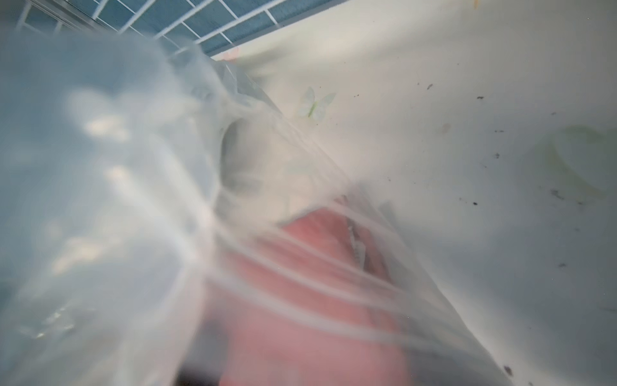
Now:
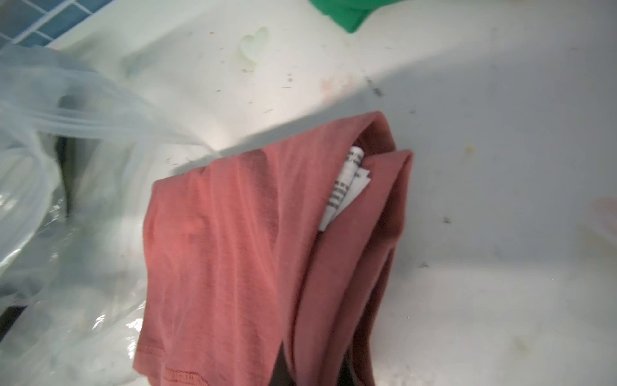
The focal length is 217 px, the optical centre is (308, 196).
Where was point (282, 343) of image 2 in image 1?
moved
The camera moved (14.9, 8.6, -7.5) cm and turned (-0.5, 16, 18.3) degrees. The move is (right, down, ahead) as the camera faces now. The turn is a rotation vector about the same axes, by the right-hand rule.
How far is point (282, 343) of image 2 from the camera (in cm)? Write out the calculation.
In image 1: it moved, so can't triangulate
Depth by eye ≈ 6.9 cm
